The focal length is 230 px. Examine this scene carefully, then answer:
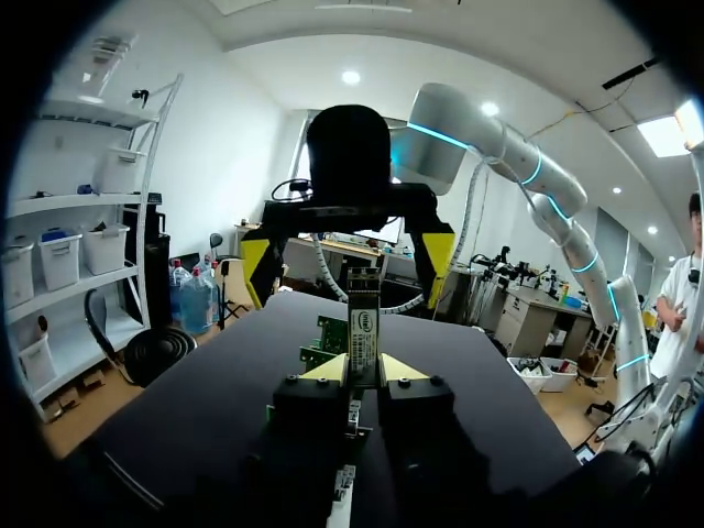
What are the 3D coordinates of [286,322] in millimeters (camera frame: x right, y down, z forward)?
(-182, 129, 524)

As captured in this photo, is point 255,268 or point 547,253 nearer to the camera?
point 255,268

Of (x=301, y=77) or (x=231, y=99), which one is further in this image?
(x=301, y=77)

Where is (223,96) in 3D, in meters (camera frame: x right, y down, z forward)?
(-1.434, -1.786, 1.559)

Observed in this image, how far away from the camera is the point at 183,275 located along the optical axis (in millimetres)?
1430

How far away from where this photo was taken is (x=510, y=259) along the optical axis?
102.85 inches

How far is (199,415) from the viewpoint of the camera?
0.643 ft

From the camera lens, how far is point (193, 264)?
1908 mm

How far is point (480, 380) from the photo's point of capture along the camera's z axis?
1.359ft

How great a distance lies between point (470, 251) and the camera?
2895mm

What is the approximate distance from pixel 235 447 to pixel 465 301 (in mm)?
2899

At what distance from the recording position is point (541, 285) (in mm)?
2377

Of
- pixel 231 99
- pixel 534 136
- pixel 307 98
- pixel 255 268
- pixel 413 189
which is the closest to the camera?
pixel 255 268

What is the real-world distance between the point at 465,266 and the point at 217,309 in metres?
2.743

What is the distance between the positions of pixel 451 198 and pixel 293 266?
237.2cm

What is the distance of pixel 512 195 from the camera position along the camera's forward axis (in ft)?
8.500

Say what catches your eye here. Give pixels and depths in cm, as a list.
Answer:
- optical module [363, 320]: 10.9 cm

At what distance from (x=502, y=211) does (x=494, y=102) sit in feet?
4.996
